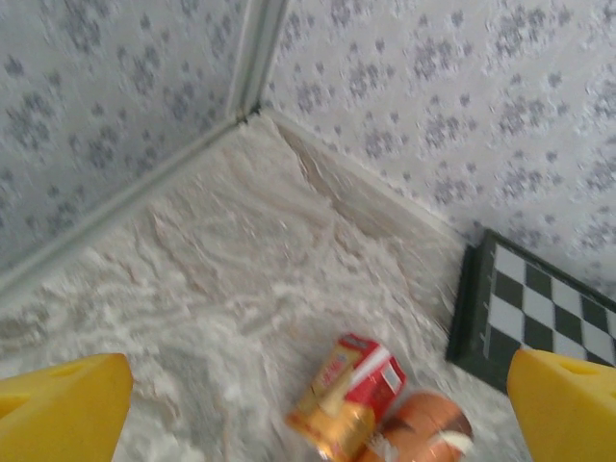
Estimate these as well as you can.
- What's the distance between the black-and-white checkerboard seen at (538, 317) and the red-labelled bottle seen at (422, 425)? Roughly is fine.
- about 9 inches
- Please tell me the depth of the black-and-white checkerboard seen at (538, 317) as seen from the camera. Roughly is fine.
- about 16 inches
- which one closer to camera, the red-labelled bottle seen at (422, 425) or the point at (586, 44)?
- the red-labelled bottle seen at (422, 425)
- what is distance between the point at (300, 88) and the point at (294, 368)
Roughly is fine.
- about 14 inches
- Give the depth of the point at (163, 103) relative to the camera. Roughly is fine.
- about 16 inches
